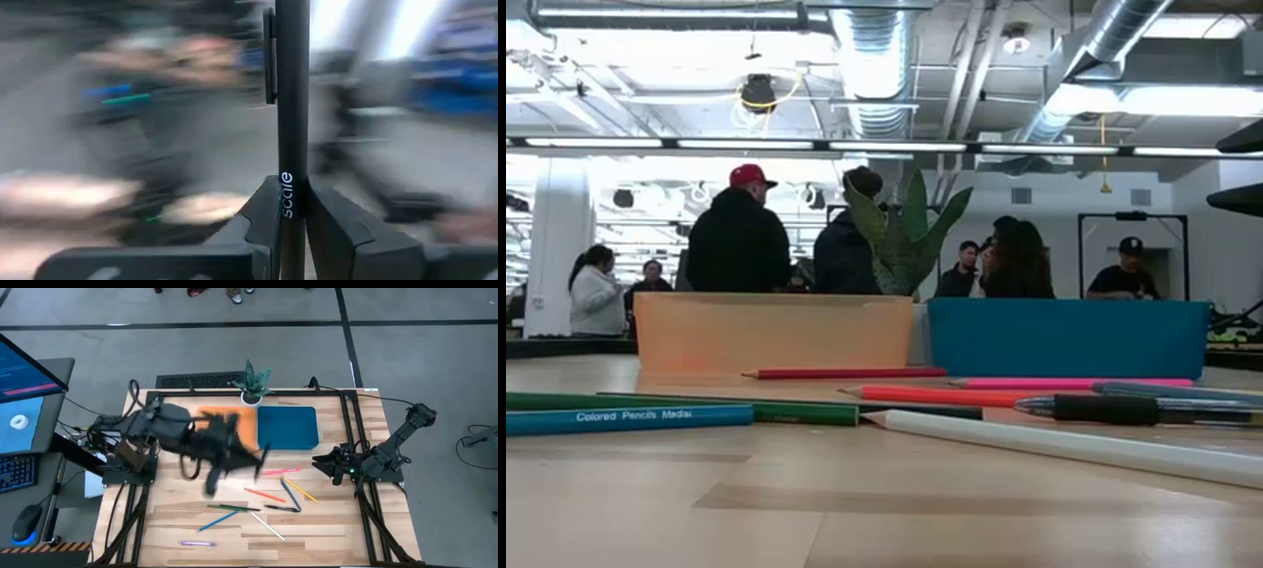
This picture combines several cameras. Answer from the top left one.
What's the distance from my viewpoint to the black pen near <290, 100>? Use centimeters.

Approx. 8.9 centimeters

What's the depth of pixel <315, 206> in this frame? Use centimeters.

Approx. 8.7 centimeters

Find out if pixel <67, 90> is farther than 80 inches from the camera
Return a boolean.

True

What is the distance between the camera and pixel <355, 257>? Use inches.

Approx. 2.3 inches

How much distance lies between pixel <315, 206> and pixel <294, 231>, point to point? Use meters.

Approx. 0.018 meters

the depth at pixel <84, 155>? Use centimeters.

Approx. 212.9 centimeters

